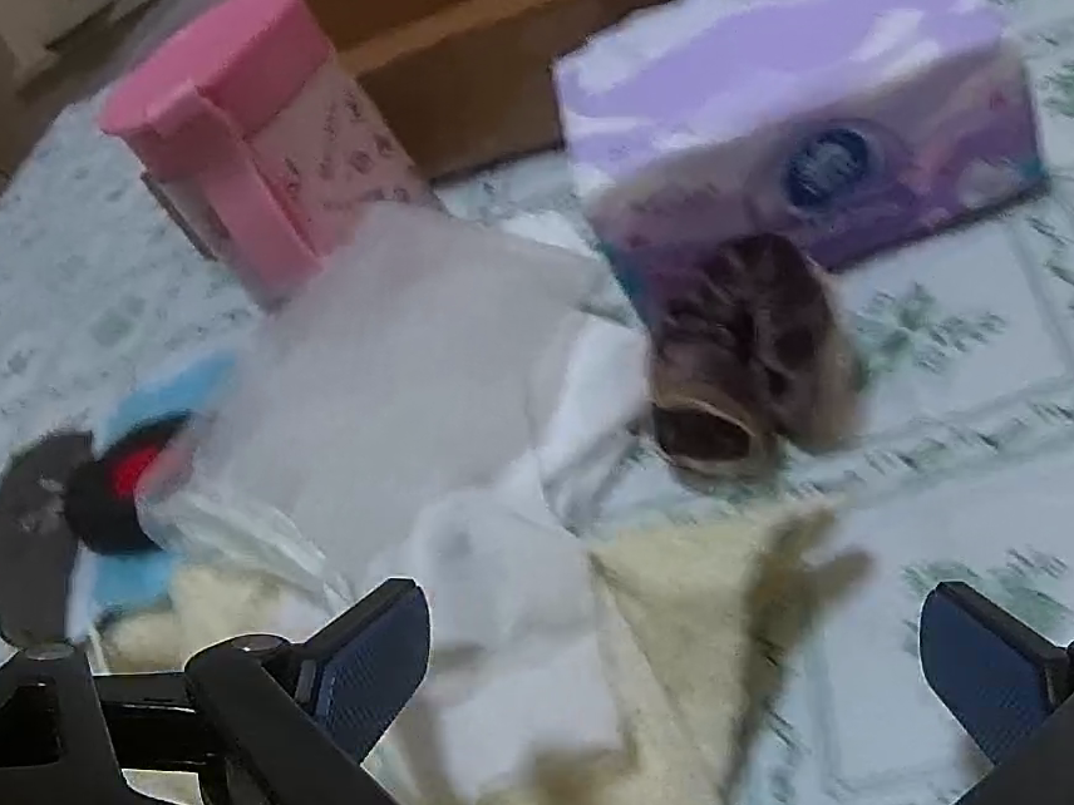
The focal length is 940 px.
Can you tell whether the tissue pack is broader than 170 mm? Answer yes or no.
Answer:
No
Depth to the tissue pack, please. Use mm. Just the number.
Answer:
250
